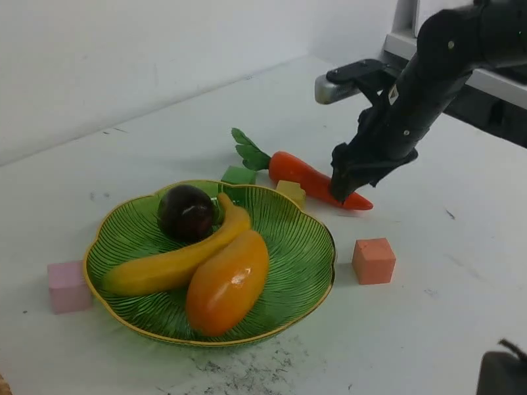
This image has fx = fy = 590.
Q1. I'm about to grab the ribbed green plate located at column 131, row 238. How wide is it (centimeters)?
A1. 24.6 centimeters

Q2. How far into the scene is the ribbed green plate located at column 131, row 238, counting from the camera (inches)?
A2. 25.1 inches

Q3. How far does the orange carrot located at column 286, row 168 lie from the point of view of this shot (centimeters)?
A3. 72.9 centimeters

